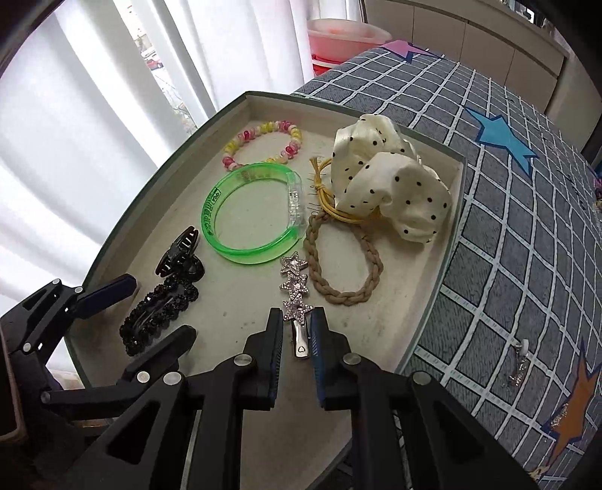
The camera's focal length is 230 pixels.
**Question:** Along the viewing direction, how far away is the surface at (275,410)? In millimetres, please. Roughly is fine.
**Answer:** Roughly 113mm.

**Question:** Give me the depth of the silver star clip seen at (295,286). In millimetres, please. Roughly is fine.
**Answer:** Roughly 136mm.

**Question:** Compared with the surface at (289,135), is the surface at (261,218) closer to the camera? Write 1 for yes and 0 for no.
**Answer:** 1

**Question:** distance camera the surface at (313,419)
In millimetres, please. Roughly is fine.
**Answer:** Roughly 108mm.

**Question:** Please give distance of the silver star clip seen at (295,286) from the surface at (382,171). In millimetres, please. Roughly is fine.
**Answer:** Roughly 80mm.

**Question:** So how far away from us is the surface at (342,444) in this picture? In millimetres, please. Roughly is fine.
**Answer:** Roughly 101mm.

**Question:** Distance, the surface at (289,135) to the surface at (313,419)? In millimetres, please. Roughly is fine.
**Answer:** Roughly 219mm.

